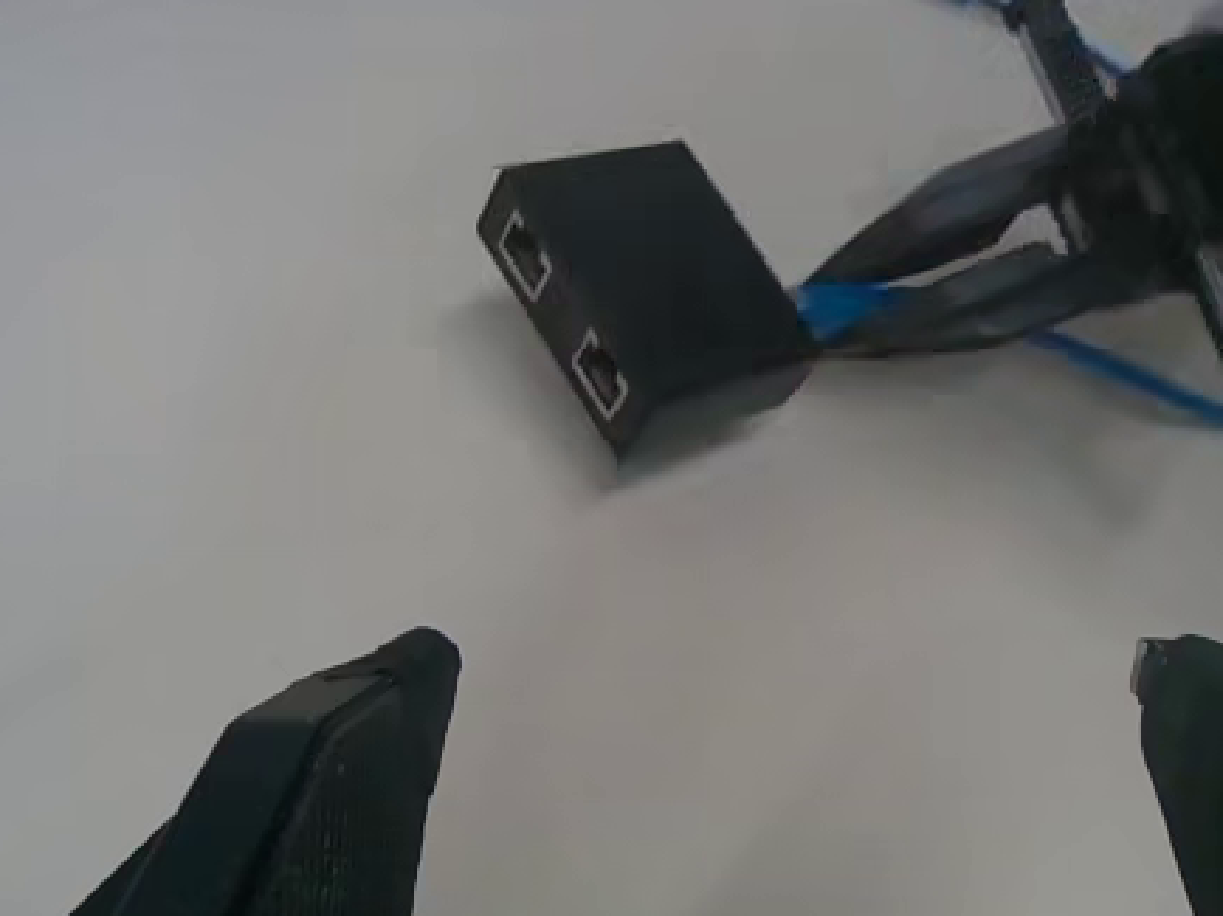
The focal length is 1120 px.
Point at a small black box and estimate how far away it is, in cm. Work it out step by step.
Location: (666, 322)
Edge pixels: (570, 159), (728, 422)
Size in pixels = sqrt((728 - 570)^2 + (422 - 159)^2) = 307 px
Real size ≈ 6.0 cm
Depth = focal length * real size / size in pixels = 1120 * 6.0 / 307 = 21.9 cm
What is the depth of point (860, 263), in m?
0.243
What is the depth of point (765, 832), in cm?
19.2
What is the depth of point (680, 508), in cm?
22.3
